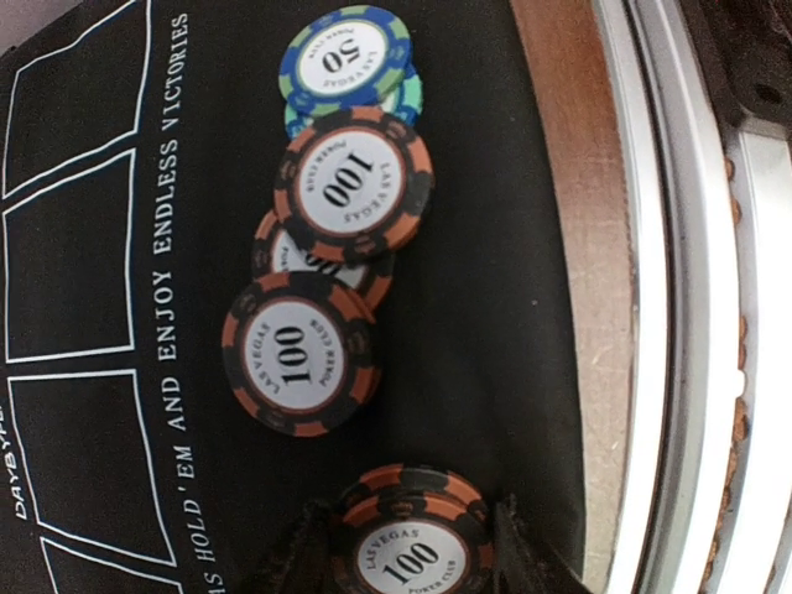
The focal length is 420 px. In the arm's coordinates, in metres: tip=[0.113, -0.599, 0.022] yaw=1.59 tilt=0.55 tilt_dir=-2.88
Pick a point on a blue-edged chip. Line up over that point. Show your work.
Blue-edged chip: at (348, 58)
Spot straight below the gripper: (411, 521)
Error right in the picture: about -0.016 m
Error up in the picture: about 0.121 m
Picture right, in the arm's axes = (cos(yaw), sin(yaw)) = (cos(1.59), sin(1.59)) = (-0.019, 1.000)
Picture up, in the arm's axes = (-sin(yaw), cos(yaw)) = (-1.000, -0.019)
Move = error right * picture right + error up * picture up = -0.016 * (-0.019, 1.000) + 0.121 * (-1.000, -0.019) = (-0.121, -0.018) m
New position = tip + move = (0.113, -0.599) + (-0.121, -0.018) = (-0.008, -0.617) m
Distance to move = sqrt((-0.121)^2 + (-0.018)^2) = 0.122 m
Lined up to begin with (within 0.02 m)? 0.122 >= 0.02, so no
